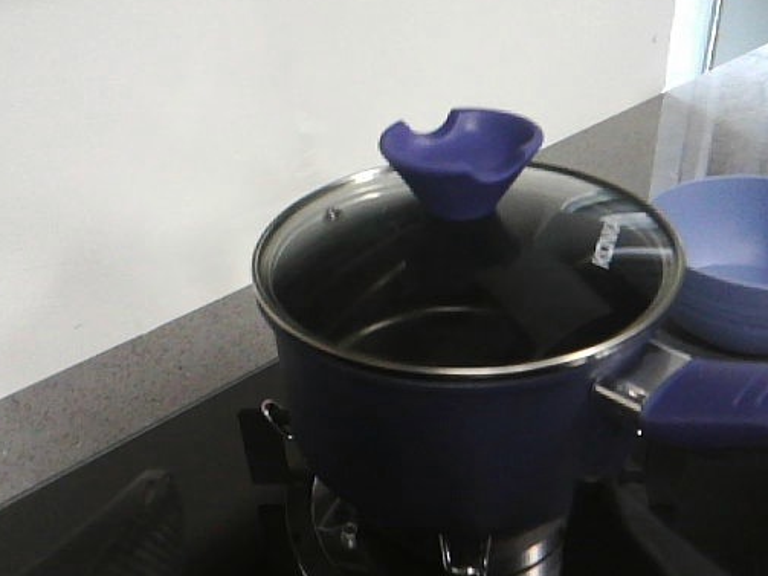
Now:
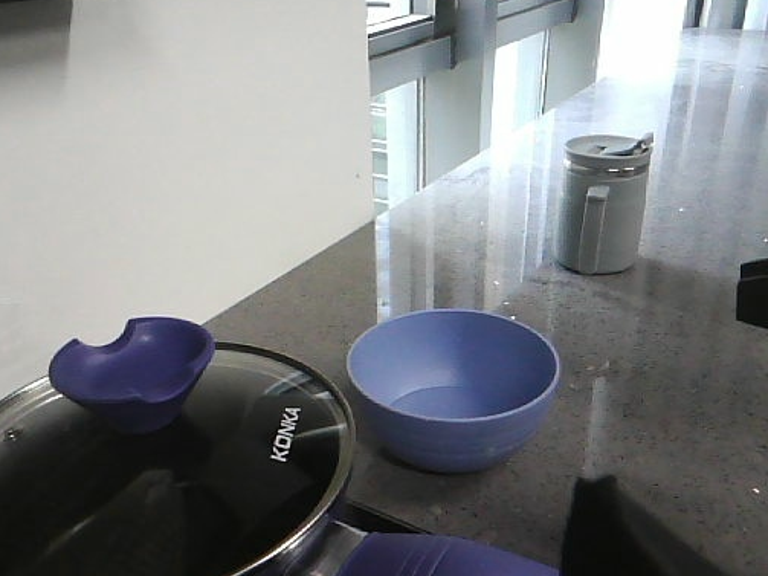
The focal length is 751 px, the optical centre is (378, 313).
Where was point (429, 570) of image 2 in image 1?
out of view
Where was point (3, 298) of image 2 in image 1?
[303, 122]
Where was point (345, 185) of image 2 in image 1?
[639, 48]
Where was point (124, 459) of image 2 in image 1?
[437, 245]
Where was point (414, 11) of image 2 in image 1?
out of view
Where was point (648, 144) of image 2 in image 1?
out of view
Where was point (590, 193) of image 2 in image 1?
out of view
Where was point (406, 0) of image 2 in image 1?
out of view
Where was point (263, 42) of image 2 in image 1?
out of view
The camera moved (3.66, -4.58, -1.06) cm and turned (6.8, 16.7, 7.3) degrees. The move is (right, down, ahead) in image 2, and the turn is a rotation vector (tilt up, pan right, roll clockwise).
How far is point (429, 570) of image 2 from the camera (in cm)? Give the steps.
Same point in image 1: out of view, so can't triangulate
Depth ≈ 25.2 cm
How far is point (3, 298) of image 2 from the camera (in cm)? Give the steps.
Same point in image 1: (303, 122)
Lens distortion: small
Without the rotation = (303, 122) rotated by (-6.8, -16.7, -7.3) degrees = (53, 230)
Parallax in y = 230 − 298 = -68 px
Pixels from centre = 230 − 313 = -83 px
Depth = (focal length × move down − pixels from centre × move ahead) / parallax = (751 × (-4.58) − (-83) × (-1.06)) / (-68) = (-3439.58 − 87.98) / (-68) = -3527.56 / (-68) = 51.9 cm
